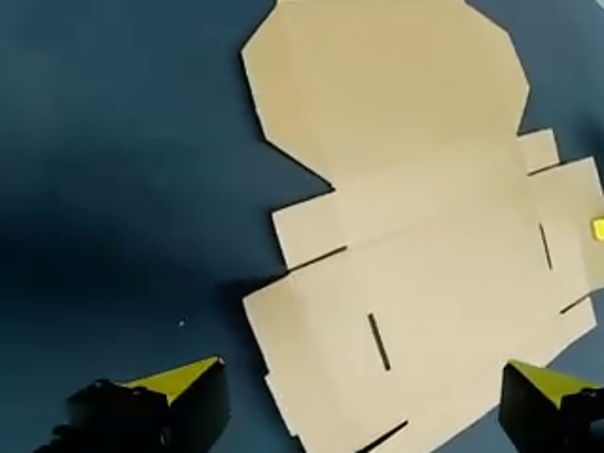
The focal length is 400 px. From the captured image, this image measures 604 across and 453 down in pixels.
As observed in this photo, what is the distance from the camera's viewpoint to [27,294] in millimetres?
193

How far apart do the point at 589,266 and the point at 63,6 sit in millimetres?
527

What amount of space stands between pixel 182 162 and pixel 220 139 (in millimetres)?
27

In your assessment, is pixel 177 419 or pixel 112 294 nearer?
pixel 177 419

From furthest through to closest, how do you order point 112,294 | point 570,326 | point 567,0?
point 567,0 > point 570,326 > point 112,294

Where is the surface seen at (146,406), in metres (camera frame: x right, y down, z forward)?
(-0.035, 0.038, 0.076)

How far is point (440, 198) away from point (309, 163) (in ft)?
0.342

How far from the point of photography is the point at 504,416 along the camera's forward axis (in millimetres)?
98

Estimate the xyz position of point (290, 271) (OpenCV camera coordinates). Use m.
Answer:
(-0.007, 0.028, 0.245)

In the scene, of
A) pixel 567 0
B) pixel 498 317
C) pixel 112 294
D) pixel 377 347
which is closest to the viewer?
pixel 112 294

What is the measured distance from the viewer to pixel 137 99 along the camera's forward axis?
0.220 metres

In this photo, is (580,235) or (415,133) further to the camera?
(580,235)

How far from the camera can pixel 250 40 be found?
24.3 centimetres

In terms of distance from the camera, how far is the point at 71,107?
20.6cm

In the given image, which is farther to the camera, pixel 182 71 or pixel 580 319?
pixel 580 319

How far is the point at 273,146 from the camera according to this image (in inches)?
9.71

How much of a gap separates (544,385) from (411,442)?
0.227 meters

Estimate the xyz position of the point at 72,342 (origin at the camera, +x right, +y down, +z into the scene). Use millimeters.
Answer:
(-137, 66, 200)

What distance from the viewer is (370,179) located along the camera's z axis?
26.5 cm

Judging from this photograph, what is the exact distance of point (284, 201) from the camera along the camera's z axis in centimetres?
24.8

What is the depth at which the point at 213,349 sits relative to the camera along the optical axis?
228mm

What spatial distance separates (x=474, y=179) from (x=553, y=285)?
14.4 centimetres

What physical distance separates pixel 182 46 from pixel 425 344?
26.4 centimetres
